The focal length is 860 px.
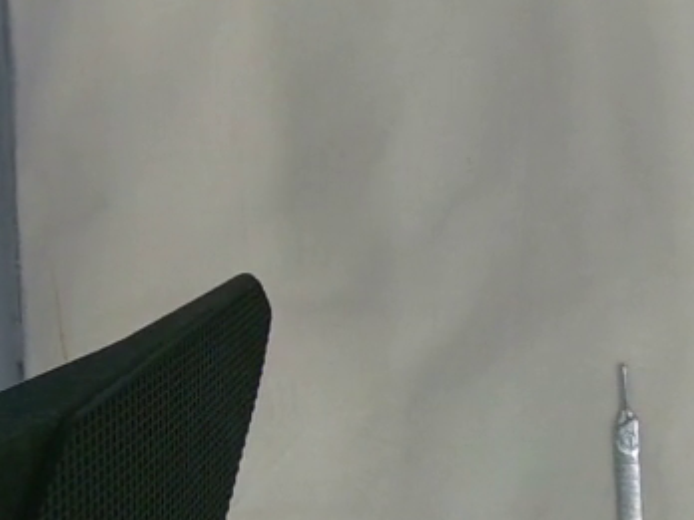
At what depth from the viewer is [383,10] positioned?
13.67 inches

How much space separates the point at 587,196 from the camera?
328 mm

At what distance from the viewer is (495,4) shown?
335 mm

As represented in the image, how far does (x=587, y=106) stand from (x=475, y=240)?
6.9 cm

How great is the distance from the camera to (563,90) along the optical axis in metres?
0.329

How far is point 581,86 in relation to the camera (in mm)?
327

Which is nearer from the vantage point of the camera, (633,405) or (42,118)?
(633,405)

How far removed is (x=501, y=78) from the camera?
335 mm

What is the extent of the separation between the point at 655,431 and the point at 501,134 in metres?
0.131

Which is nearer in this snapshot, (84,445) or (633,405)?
(84,445)

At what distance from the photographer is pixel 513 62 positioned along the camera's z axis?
334 millimetres

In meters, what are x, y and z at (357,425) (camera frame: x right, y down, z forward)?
(0.006, 0.065, 0.356)

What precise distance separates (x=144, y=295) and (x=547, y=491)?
0.182 m

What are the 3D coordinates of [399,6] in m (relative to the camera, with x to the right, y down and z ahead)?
(0.022, -0.103, 0.345)

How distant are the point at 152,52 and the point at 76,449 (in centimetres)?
30.5

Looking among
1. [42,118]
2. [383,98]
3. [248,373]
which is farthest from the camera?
[42,118]

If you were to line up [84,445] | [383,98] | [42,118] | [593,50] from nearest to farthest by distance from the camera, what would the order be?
[84,445] < [593,50] < [383,98] < [42,118]

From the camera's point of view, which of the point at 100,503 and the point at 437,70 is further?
the point at 437,70

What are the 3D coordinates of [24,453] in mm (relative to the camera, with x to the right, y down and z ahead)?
(-28, 17, 85)

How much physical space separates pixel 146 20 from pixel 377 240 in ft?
0.443

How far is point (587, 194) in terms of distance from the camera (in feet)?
1.076

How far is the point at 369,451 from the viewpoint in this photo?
1.165ft

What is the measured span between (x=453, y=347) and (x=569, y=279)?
5.3 centimetres
